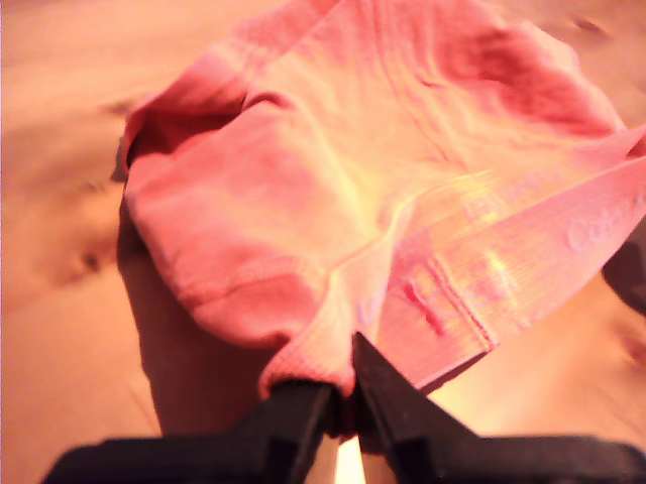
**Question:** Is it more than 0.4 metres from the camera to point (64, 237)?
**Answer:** No

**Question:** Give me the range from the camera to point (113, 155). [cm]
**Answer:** 22.8 centimetres

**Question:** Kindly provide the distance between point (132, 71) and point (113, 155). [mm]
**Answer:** 69 millimetres

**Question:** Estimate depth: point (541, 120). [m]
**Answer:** 0.278 metres

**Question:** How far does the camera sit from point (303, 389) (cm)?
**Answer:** 9.6 centimetres

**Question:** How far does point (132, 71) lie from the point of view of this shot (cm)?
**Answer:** 26.5 centimetres

